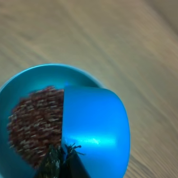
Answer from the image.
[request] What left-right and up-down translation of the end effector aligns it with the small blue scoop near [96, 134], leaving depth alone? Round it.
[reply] 2 centimetres right / 0 centimetres up
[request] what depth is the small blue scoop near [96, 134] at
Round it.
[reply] approx. 11 centimetres
